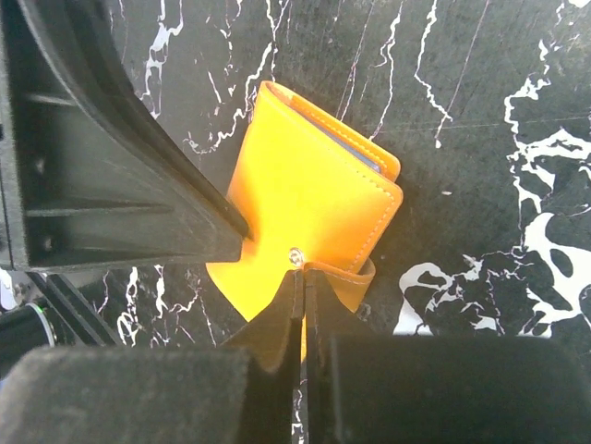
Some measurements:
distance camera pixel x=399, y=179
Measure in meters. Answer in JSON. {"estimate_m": 0.15}
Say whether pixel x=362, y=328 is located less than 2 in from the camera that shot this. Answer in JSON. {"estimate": false}
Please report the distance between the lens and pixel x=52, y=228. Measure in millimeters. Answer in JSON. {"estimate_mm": 151}
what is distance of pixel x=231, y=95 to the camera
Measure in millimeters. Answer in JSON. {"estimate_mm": 199}
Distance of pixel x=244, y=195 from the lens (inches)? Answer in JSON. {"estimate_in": 7}
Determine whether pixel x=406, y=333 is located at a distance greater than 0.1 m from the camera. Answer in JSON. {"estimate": true}
